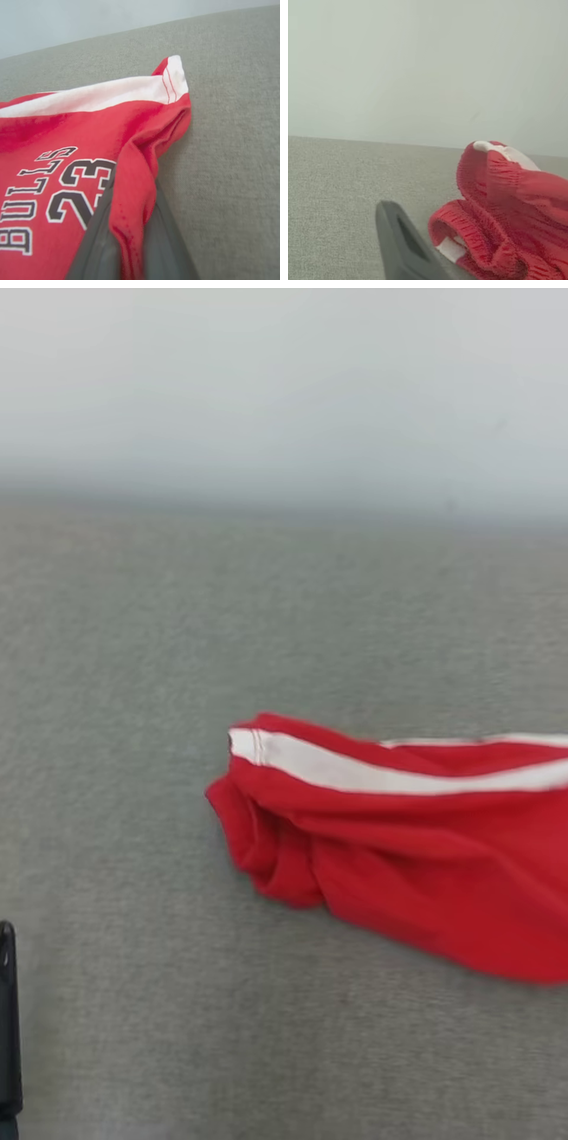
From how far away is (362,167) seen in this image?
391 millimetres

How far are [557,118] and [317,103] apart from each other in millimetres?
423

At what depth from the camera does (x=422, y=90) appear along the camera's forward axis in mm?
665

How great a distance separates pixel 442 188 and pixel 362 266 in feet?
0.491

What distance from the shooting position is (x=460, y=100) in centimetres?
69.2

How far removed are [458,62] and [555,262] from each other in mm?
458

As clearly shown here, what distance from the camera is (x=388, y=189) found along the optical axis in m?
0.355

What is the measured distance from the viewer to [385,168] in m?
0.403

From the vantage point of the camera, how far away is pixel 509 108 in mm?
721

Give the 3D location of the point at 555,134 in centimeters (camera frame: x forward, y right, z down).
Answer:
(76.5, 21.8, -0.4)

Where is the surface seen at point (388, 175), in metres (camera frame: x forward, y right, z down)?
(0.385, -0.038, 0.036)

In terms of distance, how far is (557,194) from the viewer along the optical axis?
260 millimetres

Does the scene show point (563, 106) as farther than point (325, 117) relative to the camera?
Yes

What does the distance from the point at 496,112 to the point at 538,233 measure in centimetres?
46.3

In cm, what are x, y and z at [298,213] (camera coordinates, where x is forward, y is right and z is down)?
(28.4, -10.3, 5.9)

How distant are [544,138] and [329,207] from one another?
1.777 ft

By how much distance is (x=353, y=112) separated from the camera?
25.36 inches

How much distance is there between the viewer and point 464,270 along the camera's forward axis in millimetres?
275

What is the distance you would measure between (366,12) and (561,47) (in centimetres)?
32.1
